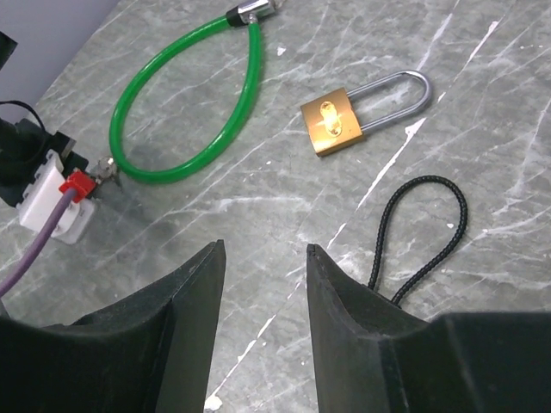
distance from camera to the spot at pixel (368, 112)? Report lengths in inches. about 13.7 inches
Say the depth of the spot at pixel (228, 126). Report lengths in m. about 0.390 metres
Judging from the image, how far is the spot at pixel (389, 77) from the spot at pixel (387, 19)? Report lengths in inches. about 3.0 inches
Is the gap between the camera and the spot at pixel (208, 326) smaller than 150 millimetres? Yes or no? yes
